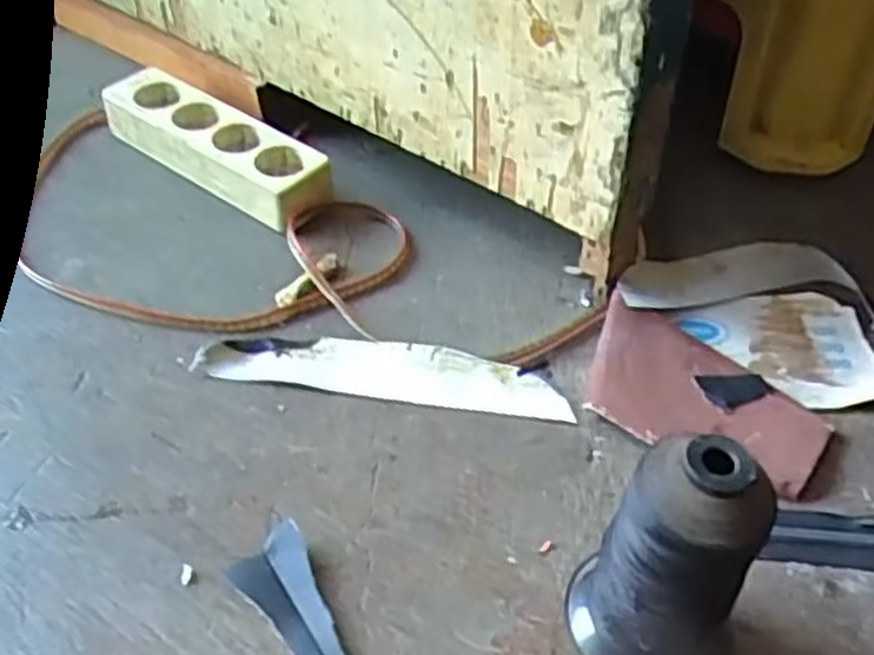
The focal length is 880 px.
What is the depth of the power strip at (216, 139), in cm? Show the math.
Endpoints: (106, 86), (321, 202)
Actual size ≈ 18.6 cm
Size in pixels = √((321 - 106)² + (202 - 86)²) = 244 px
Distance = focal length · actual size / size in pixels = 880 · 18.6 / 244 = 67.1 cm
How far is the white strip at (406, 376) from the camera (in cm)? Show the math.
Endpoints: (196, 353), (567, 401)
Actual size ≈ 23.4 cm
Size in pixels = √((567 - 196)² + (401 - 353)²) = 374 px
Distance = focal length · actual size / size in pixels = 880 · 23.4 / 374 = 55.1 cm
